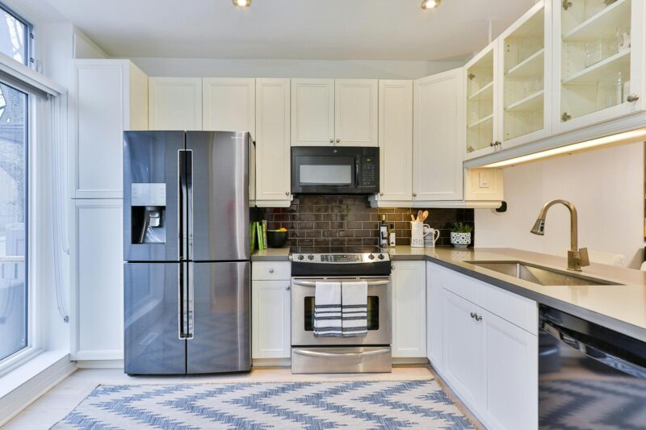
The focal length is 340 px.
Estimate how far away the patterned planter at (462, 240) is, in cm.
303.3
